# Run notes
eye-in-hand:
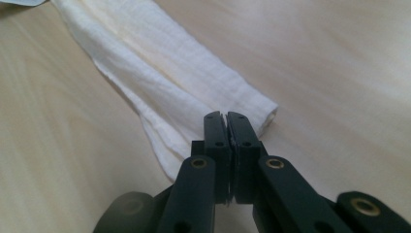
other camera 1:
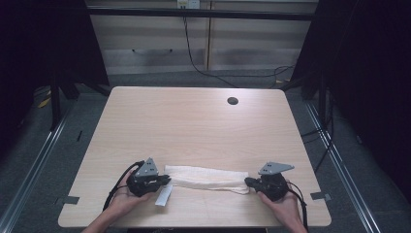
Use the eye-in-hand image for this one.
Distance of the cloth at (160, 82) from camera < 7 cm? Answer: No.
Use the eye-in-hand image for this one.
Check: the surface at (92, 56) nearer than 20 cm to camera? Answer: Yes.
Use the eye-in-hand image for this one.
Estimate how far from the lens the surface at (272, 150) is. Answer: Around 12.2 cm.
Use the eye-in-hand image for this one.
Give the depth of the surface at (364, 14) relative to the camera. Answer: Around 17.2 cm.
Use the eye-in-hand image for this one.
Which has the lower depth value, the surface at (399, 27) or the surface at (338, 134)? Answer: The surface at (338, 134).
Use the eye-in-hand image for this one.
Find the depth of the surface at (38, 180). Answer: Around 12.3 cm.
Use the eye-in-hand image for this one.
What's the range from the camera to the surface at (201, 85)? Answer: Around 13.2 cm.
